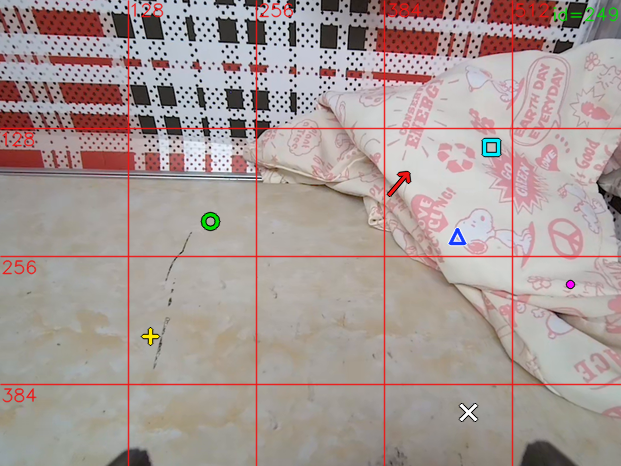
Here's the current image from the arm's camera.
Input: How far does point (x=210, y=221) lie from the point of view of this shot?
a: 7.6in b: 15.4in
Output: b
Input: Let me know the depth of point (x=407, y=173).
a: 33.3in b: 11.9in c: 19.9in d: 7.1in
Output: b
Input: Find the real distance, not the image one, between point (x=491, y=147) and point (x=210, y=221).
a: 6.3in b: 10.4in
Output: b
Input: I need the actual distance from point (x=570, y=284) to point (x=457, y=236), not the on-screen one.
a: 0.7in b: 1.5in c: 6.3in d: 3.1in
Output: d
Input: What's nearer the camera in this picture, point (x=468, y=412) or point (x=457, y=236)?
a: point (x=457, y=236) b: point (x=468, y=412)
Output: b
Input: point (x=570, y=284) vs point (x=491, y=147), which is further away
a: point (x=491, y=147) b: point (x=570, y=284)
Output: a
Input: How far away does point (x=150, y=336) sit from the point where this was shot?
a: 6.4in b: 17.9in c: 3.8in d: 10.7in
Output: d
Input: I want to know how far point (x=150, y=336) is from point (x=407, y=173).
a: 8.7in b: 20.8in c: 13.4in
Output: a
